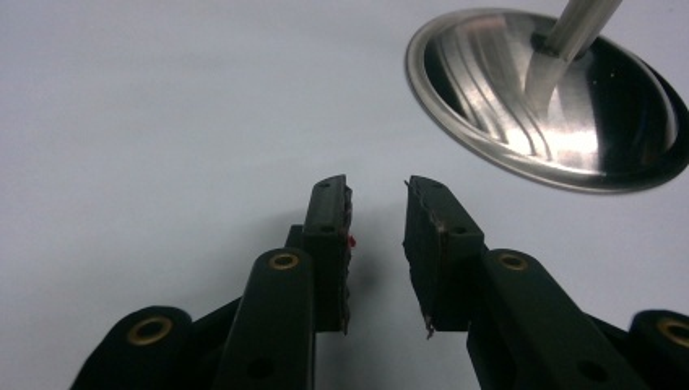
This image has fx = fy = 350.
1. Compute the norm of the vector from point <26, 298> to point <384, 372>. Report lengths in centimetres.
10.6 centimetres
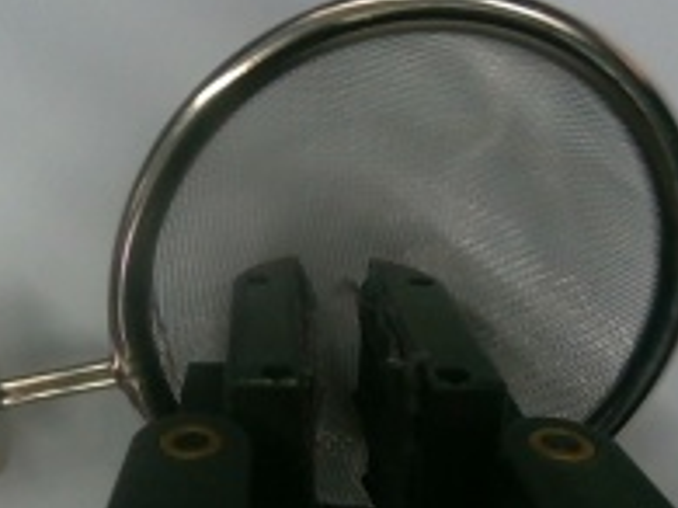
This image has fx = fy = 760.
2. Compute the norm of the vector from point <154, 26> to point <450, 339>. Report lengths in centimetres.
7.5 centimetres
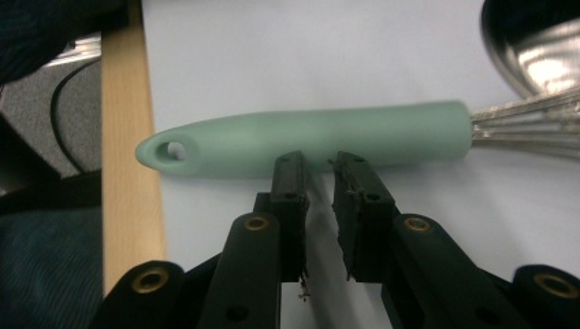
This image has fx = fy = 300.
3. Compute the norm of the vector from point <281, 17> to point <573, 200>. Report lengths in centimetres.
16.5 centimetres
